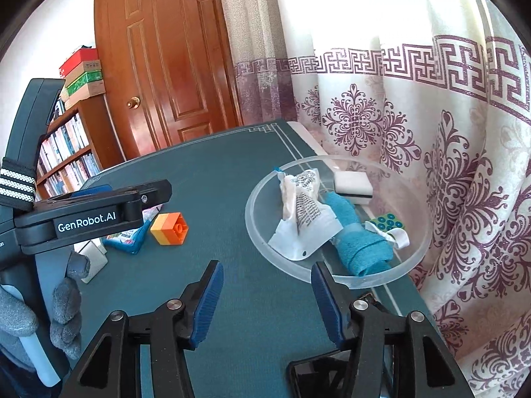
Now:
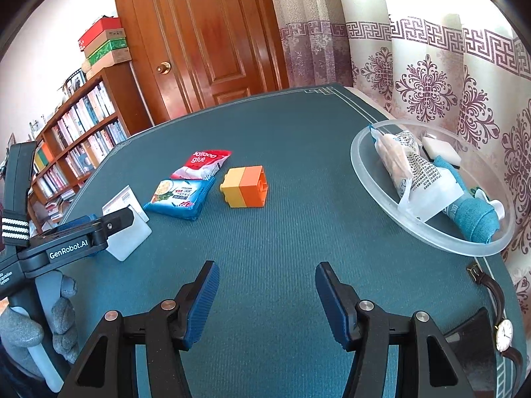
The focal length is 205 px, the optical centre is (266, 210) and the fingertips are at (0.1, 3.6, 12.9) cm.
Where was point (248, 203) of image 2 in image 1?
[171, 241]
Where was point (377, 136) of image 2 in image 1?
[281, 178]
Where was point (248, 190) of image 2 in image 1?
[168, 232]
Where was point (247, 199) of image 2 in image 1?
[169, 239]
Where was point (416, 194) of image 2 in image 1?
[302, 231]
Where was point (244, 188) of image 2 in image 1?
[165, 231]
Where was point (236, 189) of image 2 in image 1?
[160, 231]
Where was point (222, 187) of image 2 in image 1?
[151, 230]
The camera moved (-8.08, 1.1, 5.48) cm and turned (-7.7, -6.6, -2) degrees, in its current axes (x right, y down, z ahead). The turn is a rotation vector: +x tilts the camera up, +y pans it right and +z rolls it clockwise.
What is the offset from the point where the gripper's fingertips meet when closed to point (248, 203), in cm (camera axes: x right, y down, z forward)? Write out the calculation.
Match in image 1: (171, 241)
Lens distortion: too large to triangulate
Depth ≈ 21.5 cm
Right of the camera = (x - centre x) × depth / focal length = (248 - 266) × 21.5 / 205 = -1.9 cm
Down from the camera = (y - centre y) × depth / focal length = (203 - 210) × 21.5 / 205 = -0.7 cm
Offset = (right, down, depth) - fingertips = (-1.9, -0.7, 21.5) - (0.1, 3.6, 12.9) = (-2.0, -4.3, 8.6) cm
If I closed now, would that point be between the fingertips? no
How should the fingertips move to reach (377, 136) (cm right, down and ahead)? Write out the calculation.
Match in image 1: (281, 178)
Lens distortion: too large to triangulate
Depth ≈ 21.1 cm
Right of the camera ≈ 13.6 cm
Down from the camera ≈ -9.1 cm
Offset = (right, down, depth) - fingertips = (13.6, -9.1, 21.1) - (0.1, 3.6, 12.9) = (13.5, -12.7, 8.2) cm
If I closed now, would that point be between the fingertips? no
